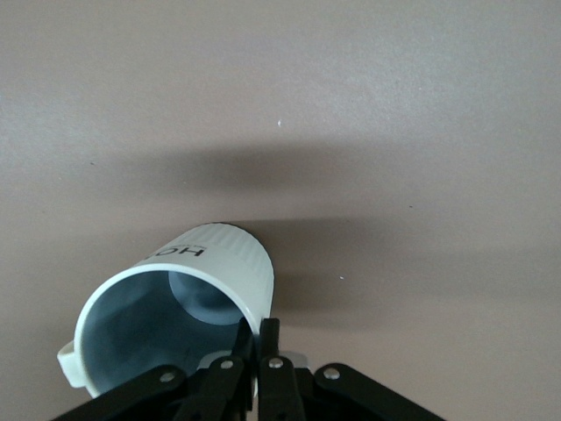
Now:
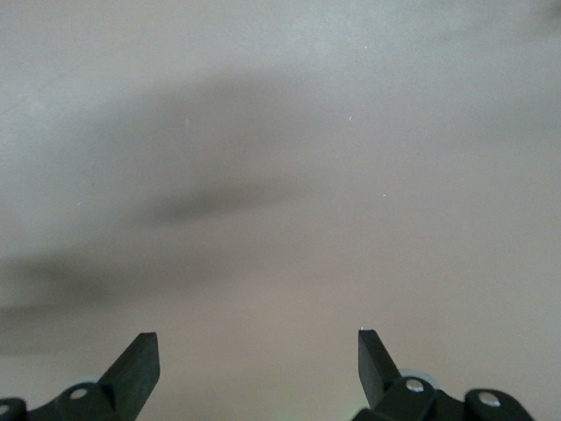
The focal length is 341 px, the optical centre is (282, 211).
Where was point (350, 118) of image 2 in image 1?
[271, 125]
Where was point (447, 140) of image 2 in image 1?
[460, 189]
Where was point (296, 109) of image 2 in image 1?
[175, 96]
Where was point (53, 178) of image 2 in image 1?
out of view
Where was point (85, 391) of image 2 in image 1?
on the gripper
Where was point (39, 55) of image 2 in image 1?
out of view
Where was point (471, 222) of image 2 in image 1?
[502, 355]
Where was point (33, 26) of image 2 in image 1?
out of view
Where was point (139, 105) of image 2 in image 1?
out of view
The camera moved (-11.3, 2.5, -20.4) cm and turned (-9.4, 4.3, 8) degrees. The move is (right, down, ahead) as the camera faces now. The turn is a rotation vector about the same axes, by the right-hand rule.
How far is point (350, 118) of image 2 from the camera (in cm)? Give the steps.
Same point in image 1: (271, 125)
Lens distortion: small
With the camera's turn undone = (271, 125) rotated by (9.4, -4.3, -8) degrees = (227, 66)
Shift in x = 227 - 350 = -123 px
Pixels from centre = 227 - 282 = -55 px
Depth = (focal length × move right - pixels from centre × move ahead) / shift = (341 × (-11.3) - (-55) × (-20.4)) / (-123) = (-3853.3 - 1122) / (-123) = -4975.3 / (-123) = 40.4 cm
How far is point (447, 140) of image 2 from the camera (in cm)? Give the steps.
Same point in image 1: (460, 189)
Lens distortion: small
With the camera's turn undone = (460, 189) rotated by (9.4, -4.3, -8) degrees = (425, 111)
Shift in y = 111 - 140 = -29 px
Pixels from centre = 111 - 211 = -100 px
Depth = (focal length × move down - pixels from centre × move ahead) / shift = (341 × 2.5 - (-100) × (-20.4)) / (-29) = (852.5 - 2040) / (-29) = -1187.5 / (-29) = 40.9 cm
